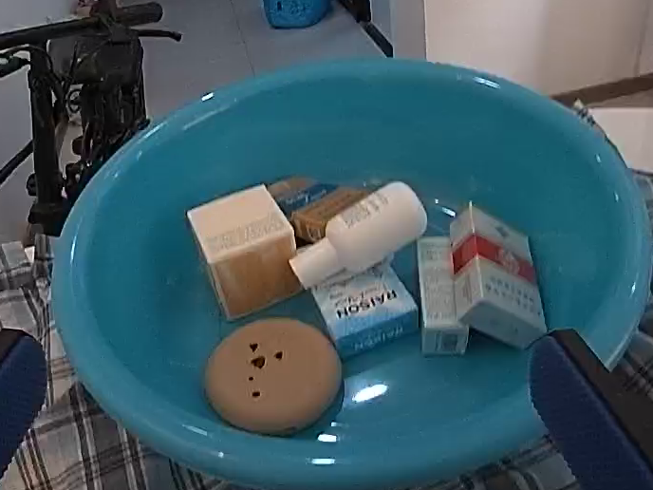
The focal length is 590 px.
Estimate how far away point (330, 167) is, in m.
0.47
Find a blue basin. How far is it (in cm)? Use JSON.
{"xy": [121, 282], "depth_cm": 35.0}
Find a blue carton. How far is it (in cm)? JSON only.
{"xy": [367, 310], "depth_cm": 35.1}
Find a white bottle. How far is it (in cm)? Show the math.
Location: (362, 231)
Edge pixels: (297, 278), (421, 201)
Size in pixels = √((421 − 297)² + (278 − 201)²) = 146 px
Actual size ≈ 9.2 cm
Depth = focal length × actual size / size in pixels = 590 × 9.2 / 146 = 37.2 cm
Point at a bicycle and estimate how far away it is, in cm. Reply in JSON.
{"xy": [64, 91], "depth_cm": 75.2}
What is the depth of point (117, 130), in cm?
125.4
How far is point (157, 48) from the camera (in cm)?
277.7
